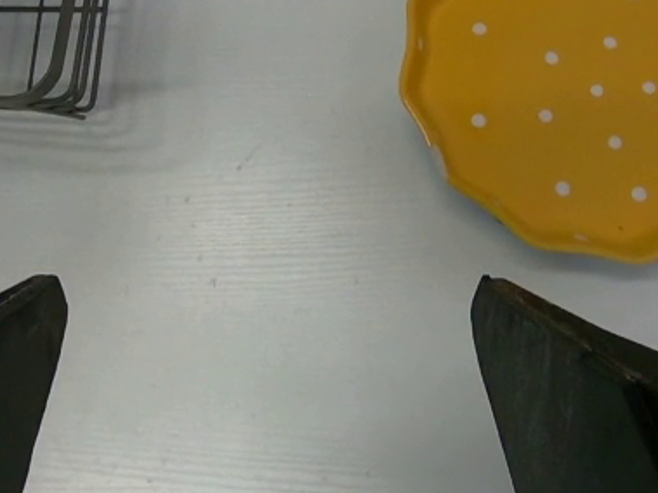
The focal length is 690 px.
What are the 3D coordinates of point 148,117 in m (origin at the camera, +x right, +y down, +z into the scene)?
(-0.109, -0.078, 0.399)

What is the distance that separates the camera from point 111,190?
1.301ft

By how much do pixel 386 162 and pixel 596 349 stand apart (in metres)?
0.292

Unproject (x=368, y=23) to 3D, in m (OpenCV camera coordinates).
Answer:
(0.023, -0.130, 0.395)

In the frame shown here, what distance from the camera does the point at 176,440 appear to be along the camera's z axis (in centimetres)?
38.1

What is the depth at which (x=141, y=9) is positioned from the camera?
405mm

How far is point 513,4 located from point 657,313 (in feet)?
0.579

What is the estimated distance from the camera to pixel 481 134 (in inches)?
13.68

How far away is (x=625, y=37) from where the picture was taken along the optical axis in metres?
0.358

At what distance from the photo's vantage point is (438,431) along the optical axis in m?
0.373

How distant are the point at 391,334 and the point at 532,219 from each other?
0.316 ft

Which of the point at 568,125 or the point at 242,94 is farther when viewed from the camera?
the point at 242,94

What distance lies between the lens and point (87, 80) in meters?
0.402

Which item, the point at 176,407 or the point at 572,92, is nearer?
the point at 572,92

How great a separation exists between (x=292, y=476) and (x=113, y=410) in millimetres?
107

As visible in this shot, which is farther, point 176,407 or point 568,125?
point 176,407

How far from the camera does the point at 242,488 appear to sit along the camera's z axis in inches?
14.83

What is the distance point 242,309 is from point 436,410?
117 millimetres

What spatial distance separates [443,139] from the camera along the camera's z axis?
343mm

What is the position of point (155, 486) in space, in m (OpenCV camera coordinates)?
(-0.096, 0.133, 0.380)

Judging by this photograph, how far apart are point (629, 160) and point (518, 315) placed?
10.14 inches
